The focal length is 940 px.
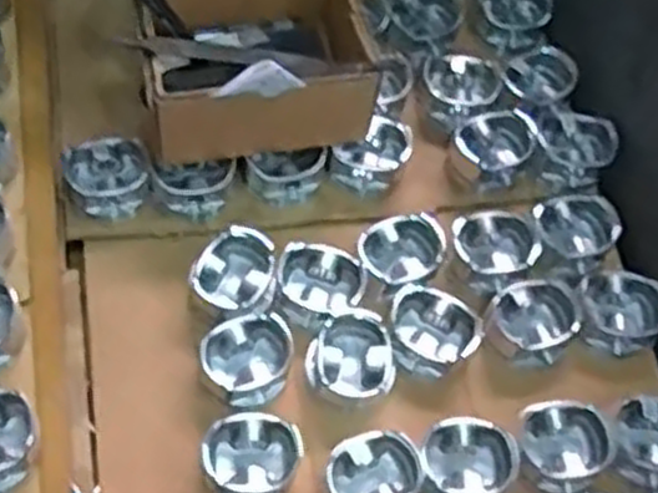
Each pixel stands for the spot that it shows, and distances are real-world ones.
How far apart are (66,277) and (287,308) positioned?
0.651 feet

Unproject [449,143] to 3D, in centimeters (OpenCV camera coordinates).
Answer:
(11.7, -10.0, 92.0)

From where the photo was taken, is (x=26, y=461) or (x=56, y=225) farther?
(x=56, y=225)

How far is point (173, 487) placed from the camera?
0.79m

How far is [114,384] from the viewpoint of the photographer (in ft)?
2.61

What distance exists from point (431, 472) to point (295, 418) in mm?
120

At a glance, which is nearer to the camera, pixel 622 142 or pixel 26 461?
pixel 26 461

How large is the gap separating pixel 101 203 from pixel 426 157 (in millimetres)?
313

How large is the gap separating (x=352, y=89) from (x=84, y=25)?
1.199 ft

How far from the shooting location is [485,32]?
0.98 metres

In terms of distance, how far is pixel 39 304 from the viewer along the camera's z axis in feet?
2.55

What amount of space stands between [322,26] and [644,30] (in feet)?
0.96

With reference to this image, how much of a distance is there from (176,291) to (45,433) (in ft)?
0.60

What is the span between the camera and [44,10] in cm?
92.3

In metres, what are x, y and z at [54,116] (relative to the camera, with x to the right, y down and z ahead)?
(-0.264, -0.125, 0.888)

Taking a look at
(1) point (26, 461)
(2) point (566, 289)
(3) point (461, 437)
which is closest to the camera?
(1) point (26, 461)

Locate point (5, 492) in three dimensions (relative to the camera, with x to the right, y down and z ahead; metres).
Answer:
(-0.232, 0.177, 0.660)

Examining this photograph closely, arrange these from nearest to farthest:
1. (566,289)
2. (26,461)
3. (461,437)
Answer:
(26,461) → (461,437) → (566,289)

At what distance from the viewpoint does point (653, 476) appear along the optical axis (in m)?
0.78

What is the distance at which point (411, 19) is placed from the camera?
978mm

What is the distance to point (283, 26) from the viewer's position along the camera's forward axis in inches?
35.19

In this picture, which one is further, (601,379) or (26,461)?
(601,379)

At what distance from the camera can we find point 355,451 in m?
0.75
